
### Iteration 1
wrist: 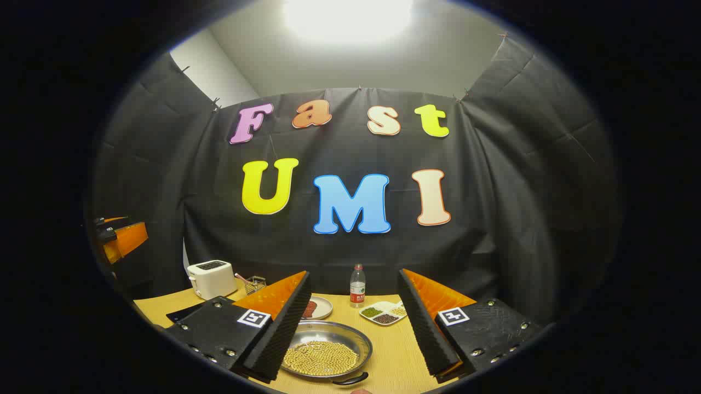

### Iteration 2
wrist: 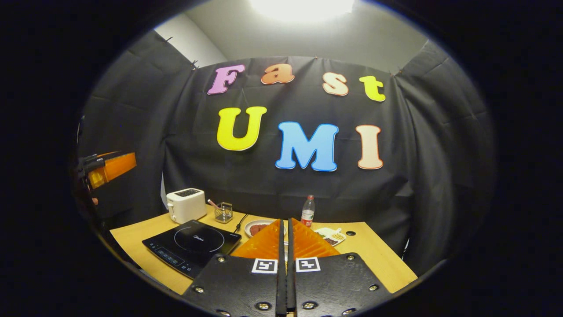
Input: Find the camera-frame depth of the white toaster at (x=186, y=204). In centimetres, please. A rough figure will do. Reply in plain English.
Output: Its depth is about 52 centimetres.
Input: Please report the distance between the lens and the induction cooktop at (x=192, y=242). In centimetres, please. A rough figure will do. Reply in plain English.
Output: It's 34 centimetres away.
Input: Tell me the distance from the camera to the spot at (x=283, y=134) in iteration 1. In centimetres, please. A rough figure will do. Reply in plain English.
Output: I'd estimate 87 centimetres.
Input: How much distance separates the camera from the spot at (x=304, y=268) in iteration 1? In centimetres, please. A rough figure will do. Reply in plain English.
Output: The camera is 74 centimetres from the spot at (x=304, y=268) in iteration 1.
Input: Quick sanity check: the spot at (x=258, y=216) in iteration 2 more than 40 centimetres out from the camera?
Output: yes
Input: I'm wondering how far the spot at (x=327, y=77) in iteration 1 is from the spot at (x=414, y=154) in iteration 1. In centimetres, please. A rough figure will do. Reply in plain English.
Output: Roughly 210 centimetres.
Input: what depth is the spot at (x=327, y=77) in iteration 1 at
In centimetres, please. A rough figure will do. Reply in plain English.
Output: 183 centimetres.
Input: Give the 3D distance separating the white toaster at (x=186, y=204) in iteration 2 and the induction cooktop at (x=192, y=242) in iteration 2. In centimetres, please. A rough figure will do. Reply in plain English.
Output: Estimated: 24 centimetres.
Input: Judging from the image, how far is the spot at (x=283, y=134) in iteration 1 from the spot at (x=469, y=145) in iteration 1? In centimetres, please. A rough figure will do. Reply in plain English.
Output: ~104 centimetres
